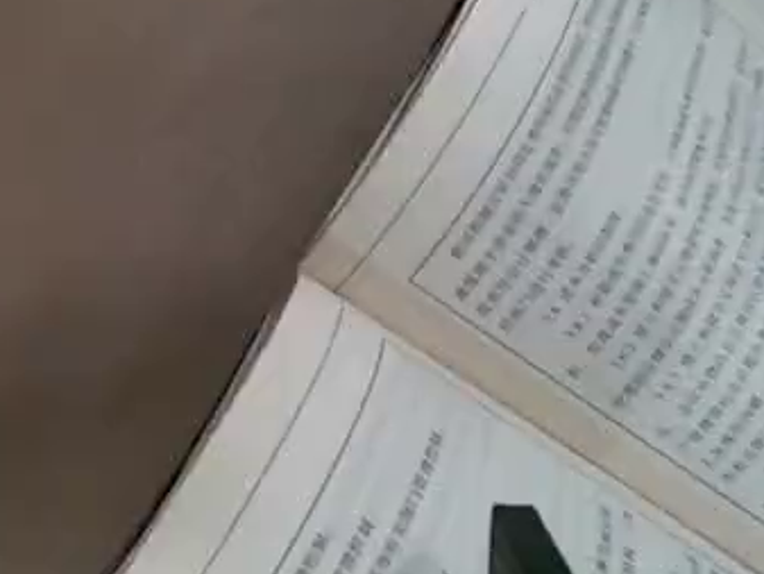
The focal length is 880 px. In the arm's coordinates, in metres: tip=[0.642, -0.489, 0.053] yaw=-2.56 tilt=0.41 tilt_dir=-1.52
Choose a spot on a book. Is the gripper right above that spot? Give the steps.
Book: pixel (633, 287)
Going straight down, the gripper lands at: (226, 511)
Error right in the picture: about 0.098 m
Error up in the picture: about 0.048 m
Picture right, in the arm's axes = (cos(yaw), sin(yaw)) = (cos(-2.56), sin(-2.56)) = (-0.836, -0.549)
Picture up, in the arm's axes = (-sin(yaw), cos(yaw)) = (0.549, -0.836)
Move = error right * picture right + error up * picture up = 0.098 * (-0.836, -0.549) + 0.048 * (0.549, -0.836) = (-0.056, -0.094) m
Goal = tip + move = (0.642, -0.489) + (-0.056, -0.094) = (0.586, -0.583) m
Length of the move = sqrt((-0.056)^2 + (-0.094)^2) = 0.109 m
Lined up (within 0.02 m)? 0.109 >= 0.02, so no
